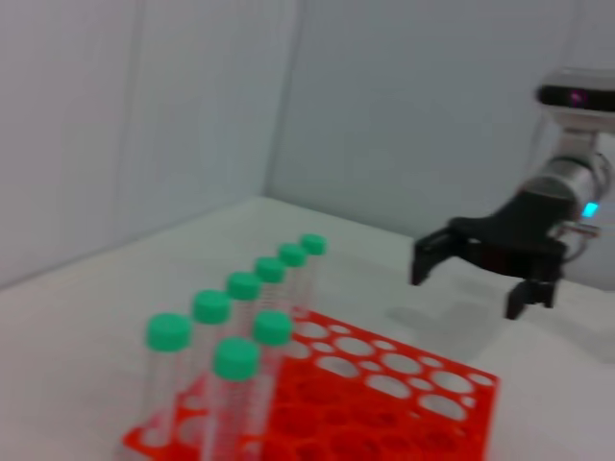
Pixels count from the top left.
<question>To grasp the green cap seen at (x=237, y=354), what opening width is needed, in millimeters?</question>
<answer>About 20 millimeters</answer>
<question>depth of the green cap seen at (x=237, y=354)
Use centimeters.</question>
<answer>About 26.0 centimeters</answer>
